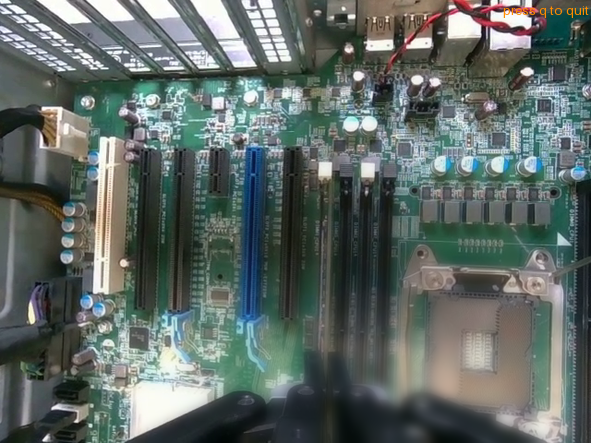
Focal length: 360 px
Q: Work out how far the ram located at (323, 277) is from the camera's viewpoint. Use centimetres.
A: 19.1 cm
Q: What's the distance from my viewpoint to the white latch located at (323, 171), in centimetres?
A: 17.7 cm
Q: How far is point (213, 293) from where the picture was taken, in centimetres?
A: 20.2 cm
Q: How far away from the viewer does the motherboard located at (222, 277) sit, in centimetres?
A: 20.2 cm
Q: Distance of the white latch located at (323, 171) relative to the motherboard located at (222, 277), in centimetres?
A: 8.1 cm
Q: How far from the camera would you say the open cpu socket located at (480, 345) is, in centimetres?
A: 18.0 cm
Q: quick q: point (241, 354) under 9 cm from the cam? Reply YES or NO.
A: NO
